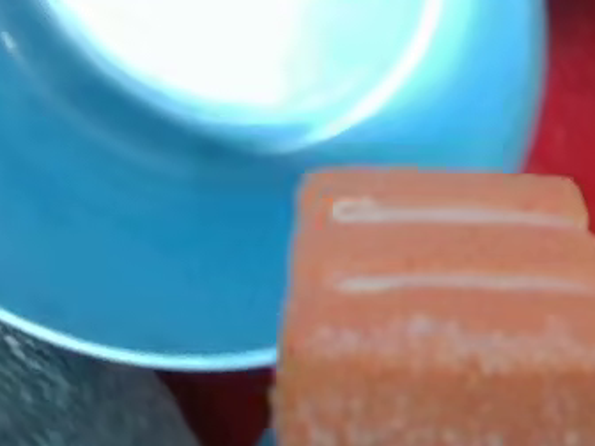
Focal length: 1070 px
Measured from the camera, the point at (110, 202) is 0.215 m away.
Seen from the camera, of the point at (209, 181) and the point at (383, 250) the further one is the point at (209, 181).
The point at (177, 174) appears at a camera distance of 0.225 m.
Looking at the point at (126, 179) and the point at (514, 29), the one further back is the point at (126, 179).
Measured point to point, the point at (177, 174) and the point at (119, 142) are 0.013 m apart.
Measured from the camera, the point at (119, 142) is 0.224 m away.
